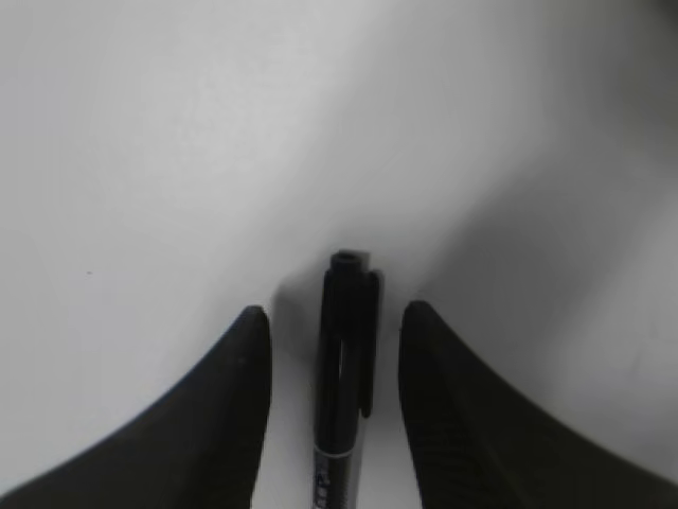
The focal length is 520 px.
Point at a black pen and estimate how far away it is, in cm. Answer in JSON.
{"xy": [344, 371], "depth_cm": 12.0}
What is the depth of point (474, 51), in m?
0.11
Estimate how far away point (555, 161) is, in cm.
11.3
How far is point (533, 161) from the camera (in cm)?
11.4
